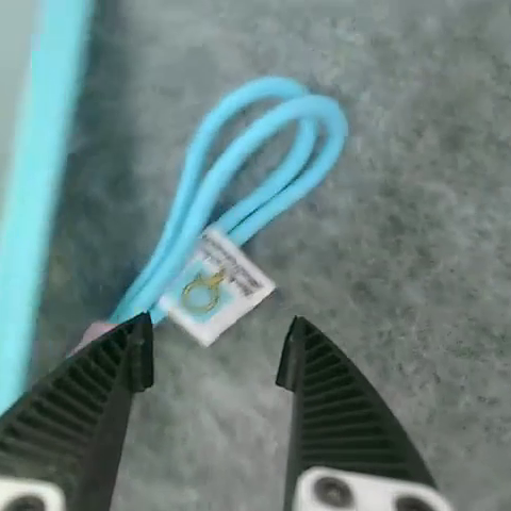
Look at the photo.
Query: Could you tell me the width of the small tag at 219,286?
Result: 31 millimeters
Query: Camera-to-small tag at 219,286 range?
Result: 157 millimeters
